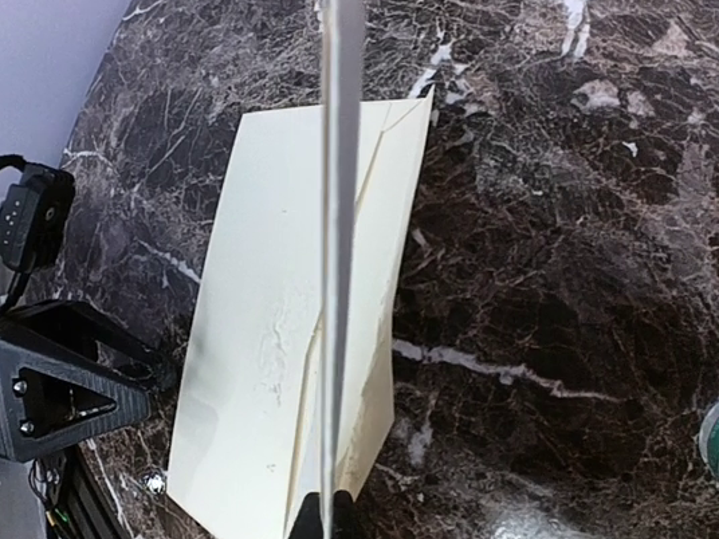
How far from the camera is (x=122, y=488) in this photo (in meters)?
0.256

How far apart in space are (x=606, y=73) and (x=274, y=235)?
0.505ft

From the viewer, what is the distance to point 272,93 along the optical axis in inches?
8.98

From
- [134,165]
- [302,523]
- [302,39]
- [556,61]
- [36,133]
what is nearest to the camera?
[302,523]

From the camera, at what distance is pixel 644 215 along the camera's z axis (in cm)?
12.3

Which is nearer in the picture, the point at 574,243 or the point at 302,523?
the point at 302,523

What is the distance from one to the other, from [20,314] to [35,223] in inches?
2.08

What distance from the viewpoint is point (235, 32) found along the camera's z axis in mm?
262

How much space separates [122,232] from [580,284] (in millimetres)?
294

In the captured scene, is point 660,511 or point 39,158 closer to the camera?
point 660,511

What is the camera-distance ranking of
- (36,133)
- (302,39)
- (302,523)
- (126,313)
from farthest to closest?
(36,133), (126,313), (302,39), (302,523)

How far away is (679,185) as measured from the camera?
0.117 m

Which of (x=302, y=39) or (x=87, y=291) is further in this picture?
(x=87, y=291)

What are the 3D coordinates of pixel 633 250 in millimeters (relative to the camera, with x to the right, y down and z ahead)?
(84, -6, 123)

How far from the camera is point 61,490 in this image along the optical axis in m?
0.300

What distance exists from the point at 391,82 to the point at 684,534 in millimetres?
198

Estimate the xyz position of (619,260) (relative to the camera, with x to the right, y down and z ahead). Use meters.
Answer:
(0.079, -0.003, 0.126)

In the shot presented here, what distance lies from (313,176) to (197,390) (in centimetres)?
12.1

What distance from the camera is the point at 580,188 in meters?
0.136

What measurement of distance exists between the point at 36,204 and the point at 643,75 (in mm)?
259

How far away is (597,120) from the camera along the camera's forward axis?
0.441 feet

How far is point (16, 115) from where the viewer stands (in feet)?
1.301

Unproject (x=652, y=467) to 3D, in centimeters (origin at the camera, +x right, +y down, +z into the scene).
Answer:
(8.7, 5.7, 10.8)
